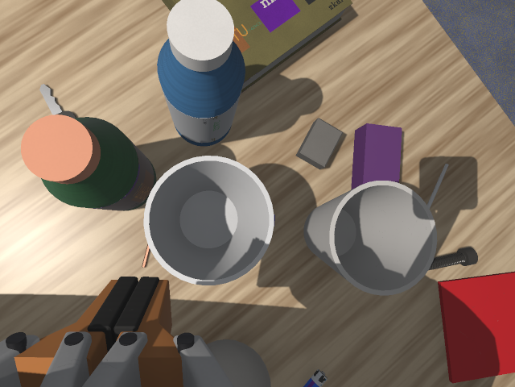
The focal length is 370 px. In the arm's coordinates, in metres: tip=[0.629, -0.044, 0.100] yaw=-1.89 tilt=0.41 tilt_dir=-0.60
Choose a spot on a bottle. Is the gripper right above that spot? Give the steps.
Bottle: pixel (88, 163)
Where the gripper would land: (177, 255)
Gap right in the picture ≈ -0.031 m
Gap up in the picture ≈ 0.055 m
Picture right, in the arm's axes = (cos(yaw), sin(yaw)) = (cos(-1.89), sin(-1.89)) = (-0.314, -0.949)
Picture up, in the arm's axes = (-sin(yaw), cos(yaw)) = (0.949, -0.314)
Move = gap right × picture right + gap up × picture up = -0.031 × (-0.314, -0.949) + 0.055 × (0.949, -0.314) = (0.062, 0.012) m
Goal = tip + move = (0.629, -0.044) + (0.062, 0.012) = (0.691, -0.032) m
Length of the move = √(0.062² + 0.012²) = 0.063 m
Lined up (within 0.02 m)? 0.063 ≥ 0.02, so no
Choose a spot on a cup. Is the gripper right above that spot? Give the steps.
Cup: pixel (208, 220)
Where the gripper would land: (177, 255)
Gap right in the picture ≈ 0.025 m
Gap up in the picture ≈ 0.029 m
Picture right, in the arm's axes = (cos(yaw), sin(yaw)) = (cos(-1.89), sin(-1.89)) = (-0.314, -0.949)
Picture up, in the arm's axes = (-sin(yaw), cos(yaw)) = (0.949, -0.314)
Move = gap right × picture right + gap up × picture up = 0.025 × (-0.314, -0.949) + 0.029 × (0.949, -0.314) = (0.020, -0.033) m
Goal = tip + move = (0.629, -0.044) + (0.020, -0.033) = (0.649, -0.077) m
Length of the move = √(0.020² + (-0.033)²) = 0.039 m
Lined up (within 0.02 m)? 0.039 ≥ 0.02, so no
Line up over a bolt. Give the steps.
Bolt: pixel (456, 258)
Where the gripper would land: (177, 255)
Gap right in the picture ≈ 0.241 m
Gap up in the picture ≈ -0.002 m
Picture right, in the arm's axes = (cos(yaw), sin(yaw)) = (cos(-1.89), sin(-1.89)) = (-0.314, -0.949)
Picture up, in the arm's axes = (-sin(yaw), cos(yaw)) = (0.949, -0.314)
Move = gap right × picture right + gap up × picture up = 0.241 × (-0.314, -0.949) + (-0.002) × (0.949, -0.314) = (-0.078, -0.228) m
Goal = tip + move = (0.629, -0.044) + (-0.078, -0.228) = (0.551, -0.272) m
Length of the move = √((-0.078)² + (-0.228)²) = 0.241 m
Lined up to begin with (within 0.02 m)? 0.241 ≥ 0.02, so no
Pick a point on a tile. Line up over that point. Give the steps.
Tile: pixel (479, 326)
Where the gripper would land: (177, 255)
Gap right in the picture ≈ 0.266 m
Gap up in the picture ≈ -0.063 m
Picture right, in the arm's axes = (cos(yaw), sin(yaw)) = (cos(-1.89), sin(-1.89)) = (-0.314, -0.949)
Picture up, in the arm's axes = (-sin(yaw), cos(yaw)) = (0.949, -0.314)
Move = gap right × picture right + gap up × picture up = 0.266 × (-0.314, -0.949) + (-0.063) × (0.949, -0.314) = (-0.143, -0.233) m
Goal = tip + move = (0.629, -0.044) + (-0.143, -0.233) = (0.486, -0.277) m
Length of the move = √((-0.143)² + (-0.233)²) = 0.273 m
Lined up to begin with (within 0.02 m)? 0.273 ≥ 0.02, so no
